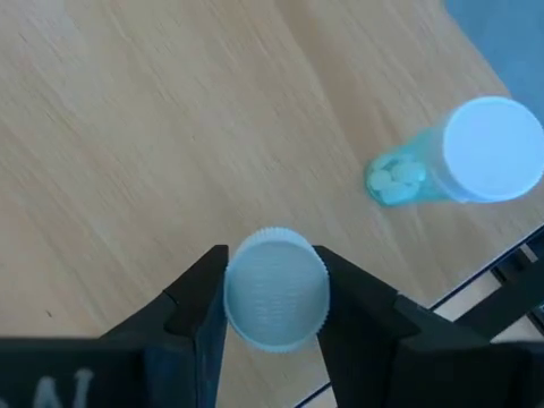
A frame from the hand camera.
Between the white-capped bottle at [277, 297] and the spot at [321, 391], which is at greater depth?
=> spot at [321, 391]
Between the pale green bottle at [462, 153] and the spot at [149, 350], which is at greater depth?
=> pale green bottle at [462, 153]
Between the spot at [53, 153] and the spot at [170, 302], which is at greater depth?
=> spot at [53, 153]
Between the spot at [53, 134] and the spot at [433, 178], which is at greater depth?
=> spot at [53, 134]
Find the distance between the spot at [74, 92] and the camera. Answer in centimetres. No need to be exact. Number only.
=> 14
